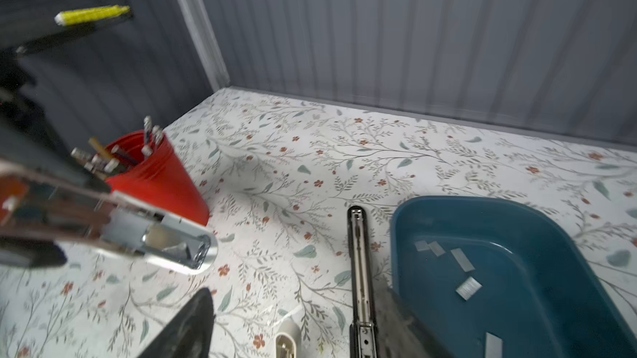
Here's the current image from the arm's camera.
- how much do i slide the jaws over and up or down so they're lined up on the blue tray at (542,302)
Roughly is fine.
- 10 in to the right, then 6 in down.
- Forward gap along the approach axis between gripper tips and the blue tray? Roughly is fine.
- 4 in.
